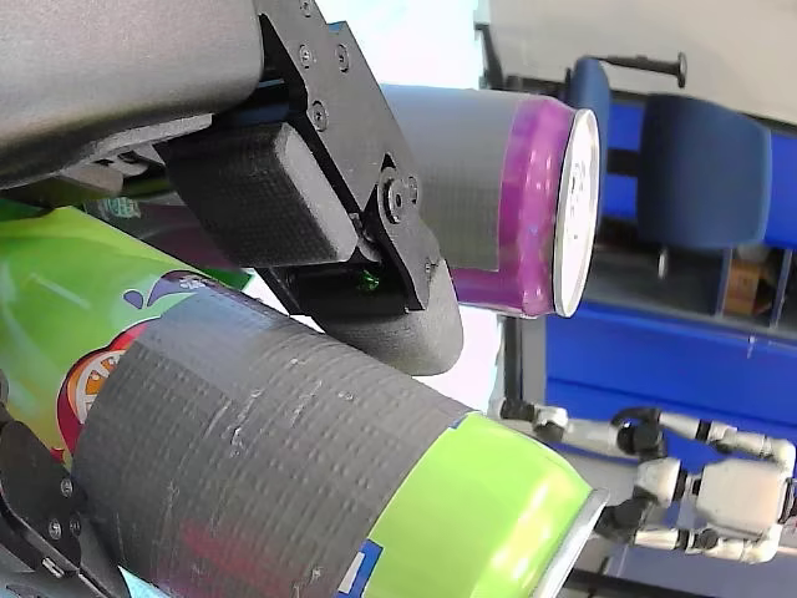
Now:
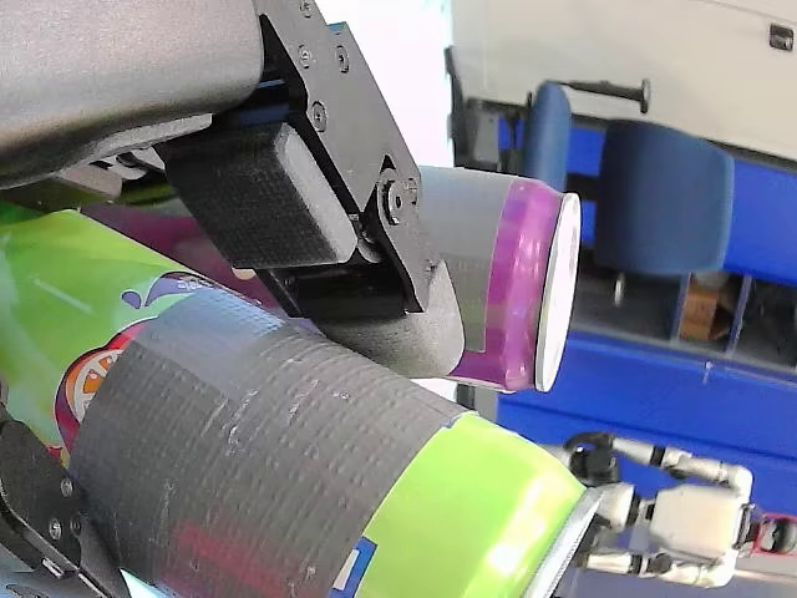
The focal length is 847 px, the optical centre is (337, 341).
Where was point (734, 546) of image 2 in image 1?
[778, 521]
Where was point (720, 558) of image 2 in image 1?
[765, 533]
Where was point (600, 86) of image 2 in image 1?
[637, 61]
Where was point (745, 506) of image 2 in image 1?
[789, 480]
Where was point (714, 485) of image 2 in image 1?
[759, 459]
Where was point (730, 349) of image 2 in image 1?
[773, 323]
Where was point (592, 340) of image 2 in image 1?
[637, 316]
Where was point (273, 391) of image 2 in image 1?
moved
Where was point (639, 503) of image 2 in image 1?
[686, 479]
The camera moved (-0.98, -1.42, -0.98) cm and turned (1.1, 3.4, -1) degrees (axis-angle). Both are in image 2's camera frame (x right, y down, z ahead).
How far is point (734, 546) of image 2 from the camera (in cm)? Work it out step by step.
Match in image 1: (778, 521)
Lens distortion: too large to triangulate
Depth ≈ 192.4 cm
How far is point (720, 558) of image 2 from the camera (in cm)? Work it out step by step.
Match in image 1: (765, 533)
Lens distortion: too large to triangulate
Depth ≈ 193.3 cm
